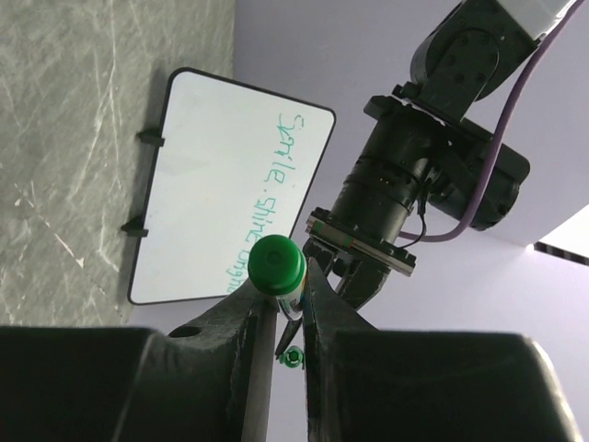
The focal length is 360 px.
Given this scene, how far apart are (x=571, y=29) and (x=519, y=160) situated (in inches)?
17.82

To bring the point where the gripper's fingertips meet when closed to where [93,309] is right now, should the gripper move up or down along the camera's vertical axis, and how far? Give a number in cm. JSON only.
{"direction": "down", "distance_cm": 12.3}

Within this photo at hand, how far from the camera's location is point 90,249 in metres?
0.488

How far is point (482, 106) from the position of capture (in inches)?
27.38

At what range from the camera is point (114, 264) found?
574 mm

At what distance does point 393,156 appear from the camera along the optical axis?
27.2 cm

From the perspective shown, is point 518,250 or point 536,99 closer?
point 536,99

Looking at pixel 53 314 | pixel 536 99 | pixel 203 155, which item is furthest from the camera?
pixel 536 99

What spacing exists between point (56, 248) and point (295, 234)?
1.892 feet

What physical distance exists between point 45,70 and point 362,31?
54.3 centimetres

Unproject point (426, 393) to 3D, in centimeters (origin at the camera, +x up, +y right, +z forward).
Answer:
(-1.5, 1.1, 3.0)

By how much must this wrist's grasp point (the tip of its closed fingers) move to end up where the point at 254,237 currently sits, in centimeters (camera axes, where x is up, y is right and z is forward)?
(-1.7, -8.5, 55.2)

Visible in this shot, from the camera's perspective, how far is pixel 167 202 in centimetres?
57.0

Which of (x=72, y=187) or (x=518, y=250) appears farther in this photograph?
(x=518, y=250)

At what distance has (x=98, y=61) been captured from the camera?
1.212 ft

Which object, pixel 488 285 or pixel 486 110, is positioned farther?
pixel 488 285

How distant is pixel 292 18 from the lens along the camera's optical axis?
2.260ft

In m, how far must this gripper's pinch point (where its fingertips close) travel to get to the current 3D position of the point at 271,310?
0.032

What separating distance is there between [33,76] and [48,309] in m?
0.287

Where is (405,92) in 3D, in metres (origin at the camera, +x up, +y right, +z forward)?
(0.098, 0.081, 0.279)

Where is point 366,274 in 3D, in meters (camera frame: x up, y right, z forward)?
(-0.037, 0.043, 0.239)

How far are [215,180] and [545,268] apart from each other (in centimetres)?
90.6

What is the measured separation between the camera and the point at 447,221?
0.920 metres

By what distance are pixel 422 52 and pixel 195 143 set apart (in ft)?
1.226

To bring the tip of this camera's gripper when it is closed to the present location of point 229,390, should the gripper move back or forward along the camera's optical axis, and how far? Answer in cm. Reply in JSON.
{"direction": "back", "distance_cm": 9.0}

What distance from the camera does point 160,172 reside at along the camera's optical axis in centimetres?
53.9

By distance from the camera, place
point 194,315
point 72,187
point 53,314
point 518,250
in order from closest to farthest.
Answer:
1. point 72,187
2. point 53,314
3. point 194,315
4. point 518,250
